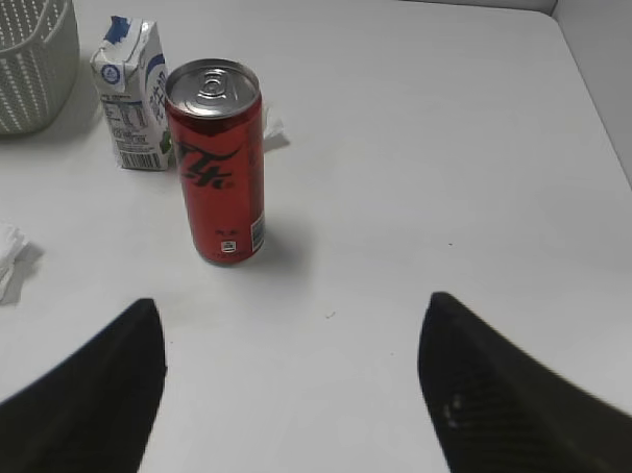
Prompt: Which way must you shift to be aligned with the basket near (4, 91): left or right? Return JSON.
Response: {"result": "left"}

